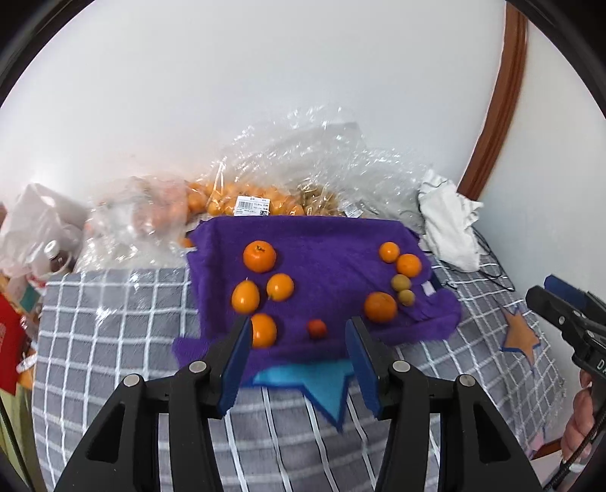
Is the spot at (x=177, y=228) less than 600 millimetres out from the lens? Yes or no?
Yes.
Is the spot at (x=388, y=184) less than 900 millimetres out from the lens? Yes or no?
Yes.
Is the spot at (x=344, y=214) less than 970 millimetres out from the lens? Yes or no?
Yes.
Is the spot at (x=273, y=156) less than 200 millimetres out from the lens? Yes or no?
No.
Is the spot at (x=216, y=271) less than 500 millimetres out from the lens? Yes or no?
Yes.
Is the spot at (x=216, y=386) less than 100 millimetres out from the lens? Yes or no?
Yes.
